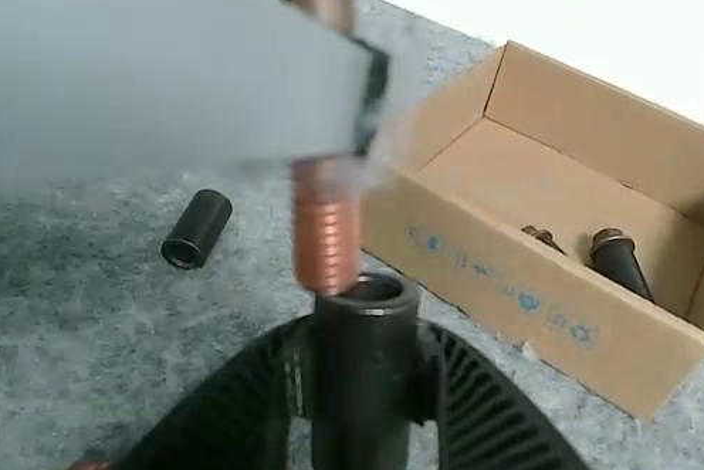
Question: If x runs from the photo's left edge rightward, is the black sleeve at (361,398)'s x minus the loose sleeve at (195,230)'s x positive?
A) no
B) yes
Answer: B)

Question: Approaching the loose sleeve at (195,230) to sweep it apart from the black sleeve at (361,398): come at it from the left or right, in camera terms?
A) left
B) right
Answer: B)

Question: Suppose you skip the black sleeve at (361,398) except when it is farther from the camera than the loose sleeve at (195,230). Do you skip the black sleeve at (361,398)?
A) yes
B) no
Answer: A)

Question: Moving your eyes downward from the top of the picture, which do you hit first: the black sleeve at (361,398) or the loose sleeve at (195,230)?
A) the loose sleeve
B) the black sleeve
Answer: A)

